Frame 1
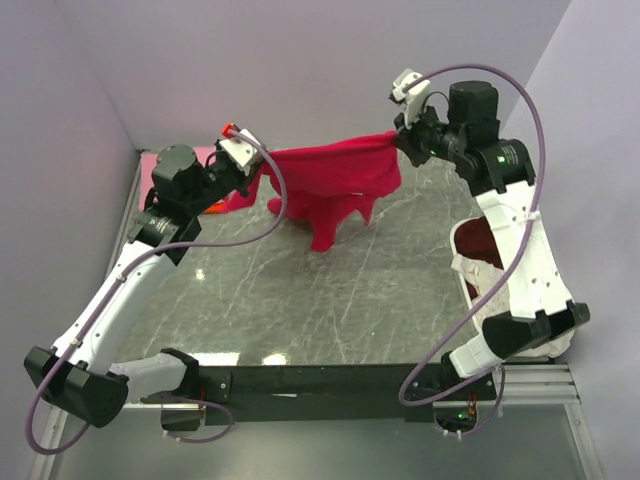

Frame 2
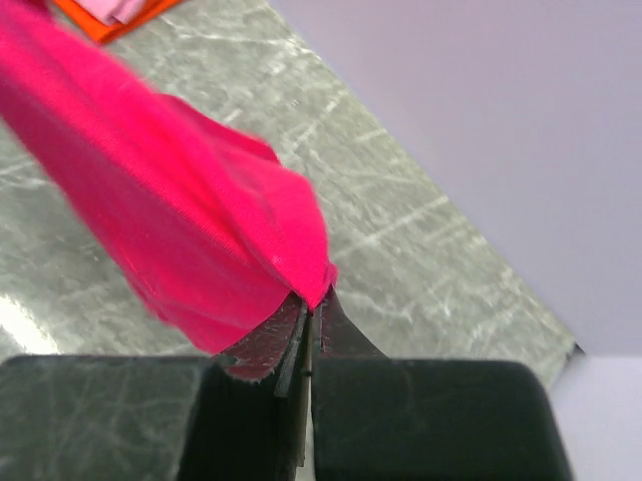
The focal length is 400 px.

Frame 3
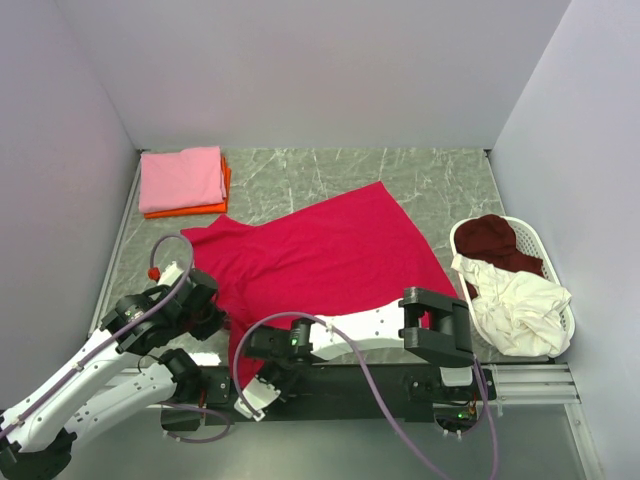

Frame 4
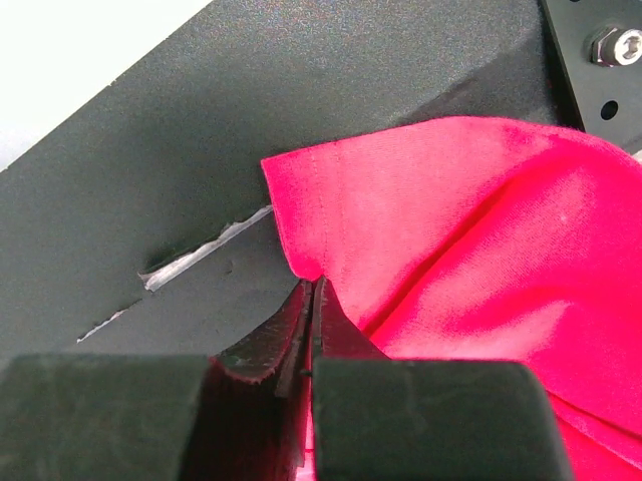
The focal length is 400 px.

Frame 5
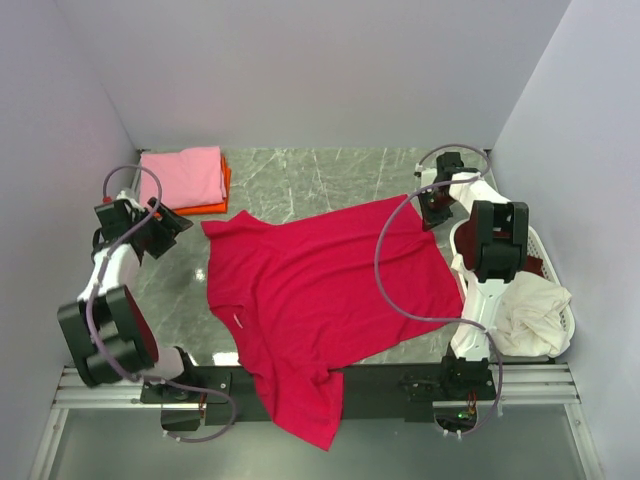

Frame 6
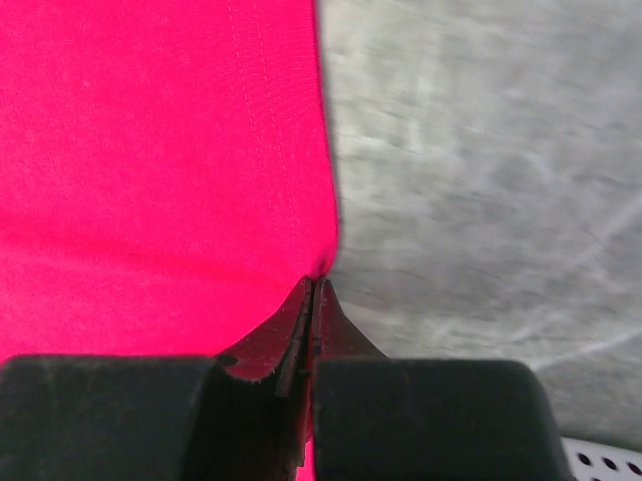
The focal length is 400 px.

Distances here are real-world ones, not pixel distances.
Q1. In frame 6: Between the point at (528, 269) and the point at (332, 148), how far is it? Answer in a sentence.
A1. The actual distance between the point at (332, 148) and the point at (528, 269) is close to 8.1 centimetres.

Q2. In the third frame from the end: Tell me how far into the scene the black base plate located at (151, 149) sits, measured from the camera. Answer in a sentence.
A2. Seen from the camera, the black base plate located at (151, 149) lies at a depth of 12.1 centimetres.

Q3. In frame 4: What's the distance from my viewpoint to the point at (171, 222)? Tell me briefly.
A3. The scene depth at the point at (171, 222) is 13.1 centimetres.

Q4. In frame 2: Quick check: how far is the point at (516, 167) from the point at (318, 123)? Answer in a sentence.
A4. The distance separating the point at (516, 167) and the point at (318, 123) is roughly 29.3 centimetres.

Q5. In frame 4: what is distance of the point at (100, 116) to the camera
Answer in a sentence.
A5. The picture puts the point at (100, 116) at a depth of 11.6 centimetres.

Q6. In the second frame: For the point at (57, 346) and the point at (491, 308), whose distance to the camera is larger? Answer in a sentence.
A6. Between the point at (57, 346) and the point at (491, 308), the object deeper in the scene is the point at (491, 308).

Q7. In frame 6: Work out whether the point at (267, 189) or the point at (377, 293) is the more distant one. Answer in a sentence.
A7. Checking the point at (267, 189) against the point at (377, 293), the farther from the camera turns out to be the point at (377, 293).

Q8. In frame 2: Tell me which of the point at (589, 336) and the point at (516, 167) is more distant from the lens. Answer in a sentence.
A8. Ranking the point at (589, 336) and the point at (516, 167) by depth, the farther comes out as the point at (589, 336).

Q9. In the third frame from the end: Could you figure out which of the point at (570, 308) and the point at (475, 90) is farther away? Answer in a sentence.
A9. Given the point at (570, 308) and the point at (475, 90), the farther one from the lens is the point at (570, 308).

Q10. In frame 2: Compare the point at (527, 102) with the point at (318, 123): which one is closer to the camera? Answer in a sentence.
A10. Comparing how far the point at (527, 102) and the point at (318, 123) are from the camera, the nearer is the point at (527, 102).

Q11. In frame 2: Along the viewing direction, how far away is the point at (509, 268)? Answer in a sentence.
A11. The camera is separated from the point at (509, 268) by 65.0 centimetres.

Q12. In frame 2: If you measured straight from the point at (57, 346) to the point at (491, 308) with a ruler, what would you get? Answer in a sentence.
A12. The distance separating the point at (57, 346) and the point at (491, 308) is roughly 59.7 centimetres.

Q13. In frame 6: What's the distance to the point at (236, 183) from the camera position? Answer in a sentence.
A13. Measured from the camera, the point at (236, 183) is 13.0 centimetres away.

